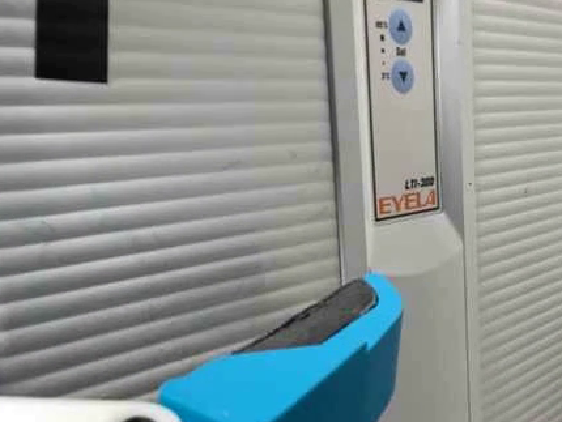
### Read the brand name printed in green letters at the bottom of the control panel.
EYELA, but the letters are orange-red, not green

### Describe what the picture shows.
A bright blue gripper finger with a dark pad is in front of a pale ribbed EYELA appliance that has a narrow control panel with two arrow buttons.

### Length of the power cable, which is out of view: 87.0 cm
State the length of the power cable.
87.0 cm

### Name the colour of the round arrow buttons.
Light blue

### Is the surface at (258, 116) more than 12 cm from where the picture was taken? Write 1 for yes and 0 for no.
1

